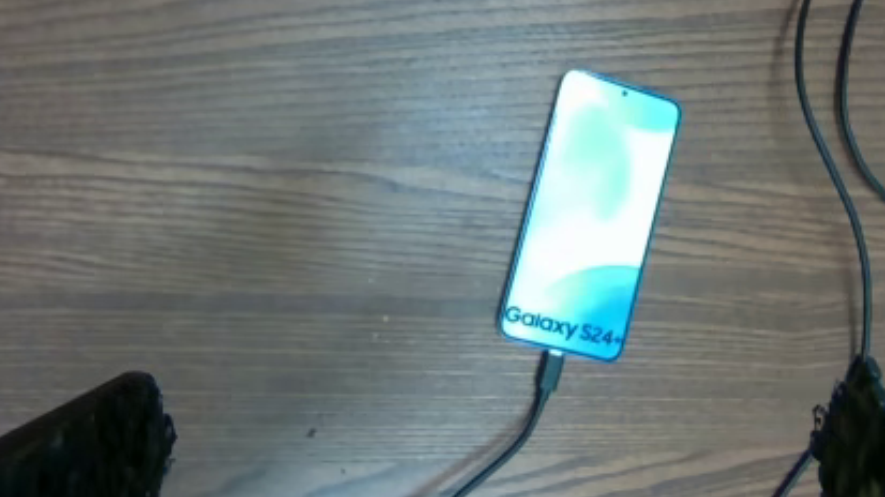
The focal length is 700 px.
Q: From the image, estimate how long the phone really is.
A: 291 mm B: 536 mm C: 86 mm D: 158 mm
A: D: 158 mm
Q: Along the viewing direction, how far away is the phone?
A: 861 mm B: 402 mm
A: B: 402 mm
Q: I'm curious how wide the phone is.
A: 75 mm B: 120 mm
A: A: 75 mm
